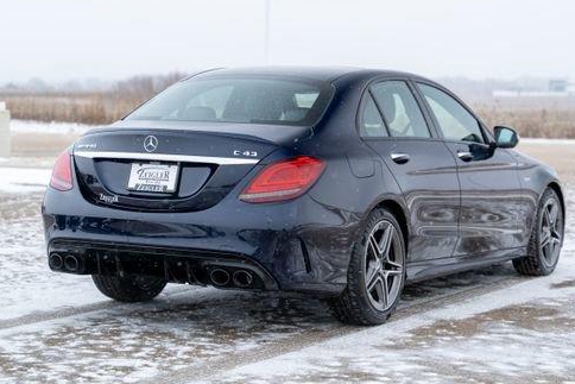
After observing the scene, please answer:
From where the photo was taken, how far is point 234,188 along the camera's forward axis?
24.5 feet

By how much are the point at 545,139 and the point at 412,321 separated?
98.2 feet

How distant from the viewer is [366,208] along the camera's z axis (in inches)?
312

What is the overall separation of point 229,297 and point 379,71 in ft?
5.97

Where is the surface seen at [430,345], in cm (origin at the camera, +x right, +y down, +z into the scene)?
(79, 85, 754)

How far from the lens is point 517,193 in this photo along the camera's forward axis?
1012 cm

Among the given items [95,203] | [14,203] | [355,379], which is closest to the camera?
[355,379]

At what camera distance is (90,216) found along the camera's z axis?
7.82 metres

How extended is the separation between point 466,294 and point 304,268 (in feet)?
7.77

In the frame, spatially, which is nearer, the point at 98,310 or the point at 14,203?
the point at 98,310

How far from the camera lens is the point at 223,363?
6.96 metres

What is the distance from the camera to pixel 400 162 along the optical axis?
842 centimetres

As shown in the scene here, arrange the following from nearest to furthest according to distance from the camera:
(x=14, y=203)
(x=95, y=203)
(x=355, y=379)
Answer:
1. (x=355, y=379)
2. (x=95, y=203)
3. (x=14, y=203)

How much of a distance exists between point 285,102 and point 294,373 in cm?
210

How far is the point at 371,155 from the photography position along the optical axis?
8.13 metres

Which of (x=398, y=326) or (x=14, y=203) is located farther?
(x=14, y=203)

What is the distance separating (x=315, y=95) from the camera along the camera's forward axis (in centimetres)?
826

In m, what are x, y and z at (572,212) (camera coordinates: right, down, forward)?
(3.30, 0.23, 15.83)

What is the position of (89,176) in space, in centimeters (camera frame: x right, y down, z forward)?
(-115, -9, 793)

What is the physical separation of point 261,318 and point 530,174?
2996 mm

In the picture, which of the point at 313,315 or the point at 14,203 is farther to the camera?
the point at 14,203

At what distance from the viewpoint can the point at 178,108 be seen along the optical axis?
8478mm

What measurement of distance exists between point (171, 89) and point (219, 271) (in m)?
1.86
